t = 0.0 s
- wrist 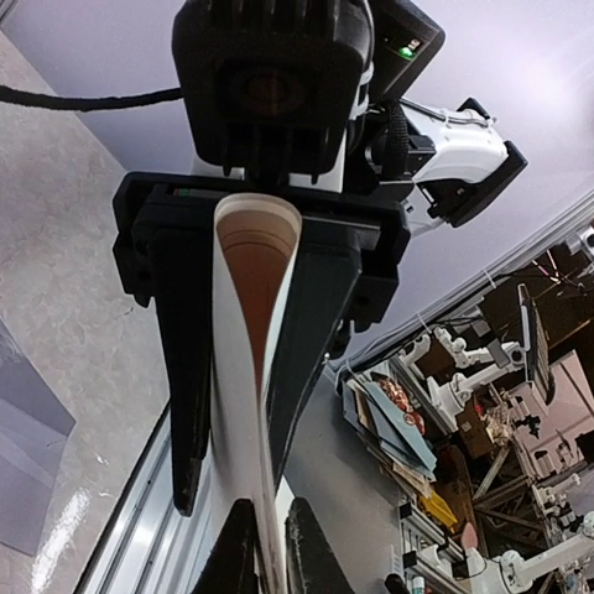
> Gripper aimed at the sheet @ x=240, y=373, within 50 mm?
Yes.
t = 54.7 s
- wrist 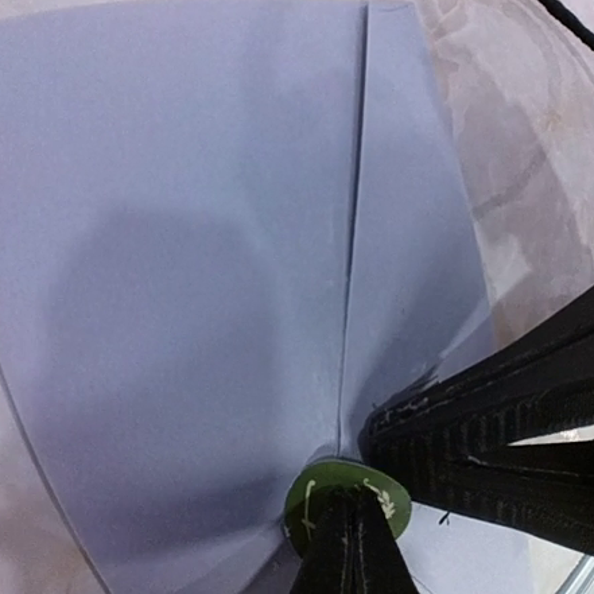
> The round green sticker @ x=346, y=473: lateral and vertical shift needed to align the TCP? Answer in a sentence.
The lateral and vertical move bringing the gripper in line with the round green sticker @ x=346, y=473 is 1 mm to the left and 10 mm up.
